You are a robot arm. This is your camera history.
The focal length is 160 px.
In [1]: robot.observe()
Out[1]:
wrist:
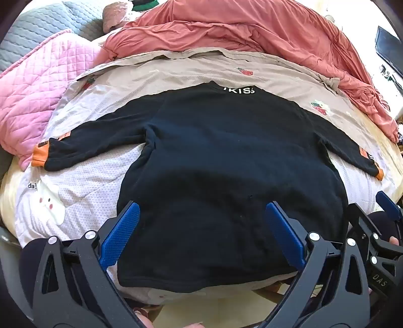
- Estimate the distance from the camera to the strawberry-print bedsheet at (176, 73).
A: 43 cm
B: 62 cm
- A
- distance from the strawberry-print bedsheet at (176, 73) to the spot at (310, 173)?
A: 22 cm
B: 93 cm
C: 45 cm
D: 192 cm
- C
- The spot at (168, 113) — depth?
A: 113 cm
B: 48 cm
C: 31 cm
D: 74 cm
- C
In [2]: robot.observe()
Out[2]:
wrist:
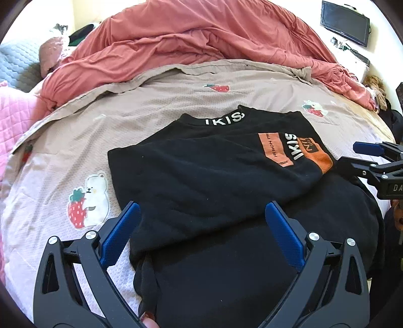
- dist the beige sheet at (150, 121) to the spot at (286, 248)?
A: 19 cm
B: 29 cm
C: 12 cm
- B
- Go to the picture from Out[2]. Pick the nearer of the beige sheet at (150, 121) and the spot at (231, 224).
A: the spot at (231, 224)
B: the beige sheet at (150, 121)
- A
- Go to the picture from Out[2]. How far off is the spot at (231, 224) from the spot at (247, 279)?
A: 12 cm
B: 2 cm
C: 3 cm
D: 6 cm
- D
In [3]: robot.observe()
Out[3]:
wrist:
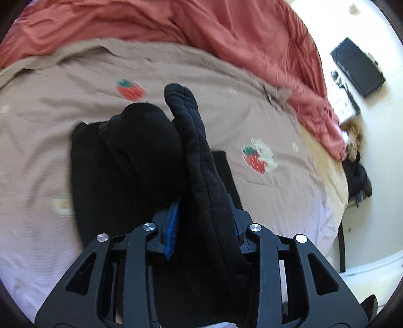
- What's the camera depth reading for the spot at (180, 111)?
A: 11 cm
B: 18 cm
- A
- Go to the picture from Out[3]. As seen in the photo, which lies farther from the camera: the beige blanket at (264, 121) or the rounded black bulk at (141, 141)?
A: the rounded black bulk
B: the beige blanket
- B
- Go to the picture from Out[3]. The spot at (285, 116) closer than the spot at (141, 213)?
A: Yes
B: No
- B
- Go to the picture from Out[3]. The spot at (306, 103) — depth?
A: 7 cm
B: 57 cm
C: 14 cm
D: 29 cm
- B
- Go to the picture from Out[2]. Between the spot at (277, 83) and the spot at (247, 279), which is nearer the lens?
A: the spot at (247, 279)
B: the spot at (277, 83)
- A
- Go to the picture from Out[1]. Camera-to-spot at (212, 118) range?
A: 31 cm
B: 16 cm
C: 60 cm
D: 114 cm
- A
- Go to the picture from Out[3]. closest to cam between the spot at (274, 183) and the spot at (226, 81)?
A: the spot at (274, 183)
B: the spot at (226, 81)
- A
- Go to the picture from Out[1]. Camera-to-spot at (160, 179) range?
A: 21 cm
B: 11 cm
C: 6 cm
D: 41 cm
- A
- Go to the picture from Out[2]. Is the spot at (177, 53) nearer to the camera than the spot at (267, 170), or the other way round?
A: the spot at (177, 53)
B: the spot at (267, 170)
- B
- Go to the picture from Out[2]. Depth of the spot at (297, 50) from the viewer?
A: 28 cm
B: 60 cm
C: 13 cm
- B
